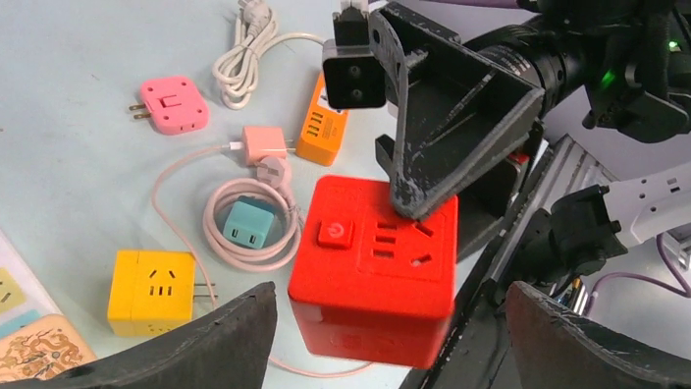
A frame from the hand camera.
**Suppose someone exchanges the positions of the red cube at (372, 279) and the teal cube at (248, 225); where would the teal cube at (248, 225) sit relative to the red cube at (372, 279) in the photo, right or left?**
right

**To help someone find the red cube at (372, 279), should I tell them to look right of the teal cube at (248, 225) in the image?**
yes

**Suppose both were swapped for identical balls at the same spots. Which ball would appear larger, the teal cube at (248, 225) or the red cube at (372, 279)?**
the red cube

